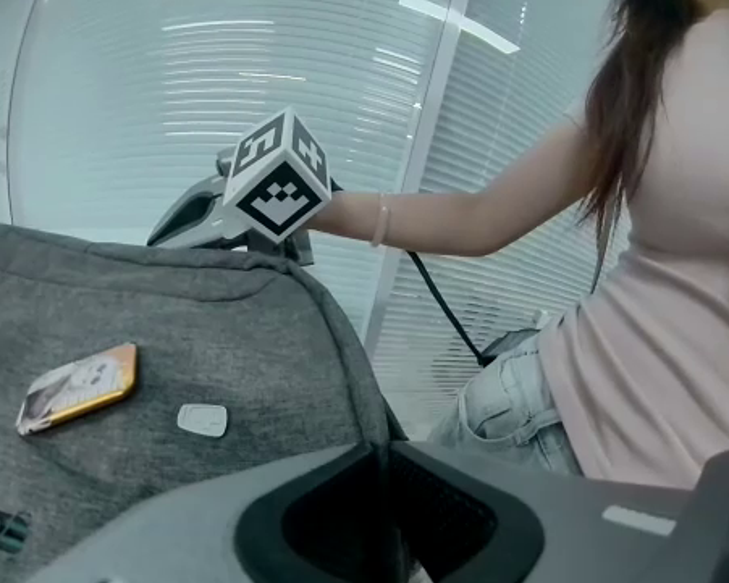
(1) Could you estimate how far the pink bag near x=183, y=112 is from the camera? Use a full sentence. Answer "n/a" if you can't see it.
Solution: n/a
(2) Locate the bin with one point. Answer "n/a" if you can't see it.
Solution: n/a
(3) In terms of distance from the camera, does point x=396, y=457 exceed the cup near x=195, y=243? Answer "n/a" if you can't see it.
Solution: n/a
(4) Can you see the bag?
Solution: Yep
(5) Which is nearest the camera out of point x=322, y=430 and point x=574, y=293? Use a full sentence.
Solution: Of point x=322, y=430 and point x=574, y=293, the camera is closer to point x=322, y=430.
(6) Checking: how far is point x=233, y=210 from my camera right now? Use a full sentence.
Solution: The distance between the camera and point x=233, y=210 comes out to 17.5 cm.
